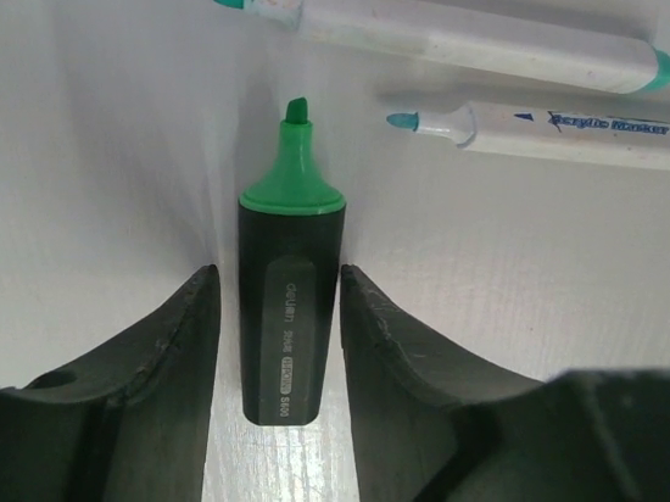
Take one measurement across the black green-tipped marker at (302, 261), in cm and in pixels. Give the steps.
True span ≈ 2.6 cm
Opposite edges: (239, 261), (338, 261)
Span in pixels = 338 − 239 = 99 px
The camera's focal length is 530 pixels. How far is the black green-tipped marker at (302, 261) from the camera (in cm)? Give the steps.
Distance from the camera = focal length × true span ÷ span in pixels = 530 × 2.6 ÷ 99 = 13.9 cm
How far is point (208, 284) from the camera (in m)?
0.127
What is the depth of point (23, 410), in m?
0.042
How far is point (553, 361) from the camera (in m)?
0.170
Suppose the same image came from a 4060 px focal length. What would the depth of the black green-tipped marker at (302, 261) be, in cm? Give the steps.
Distance from the camera = focal length × true span ÷ span in pixels = 4060 × 2.6 ÷ 99 = 106.6 cm
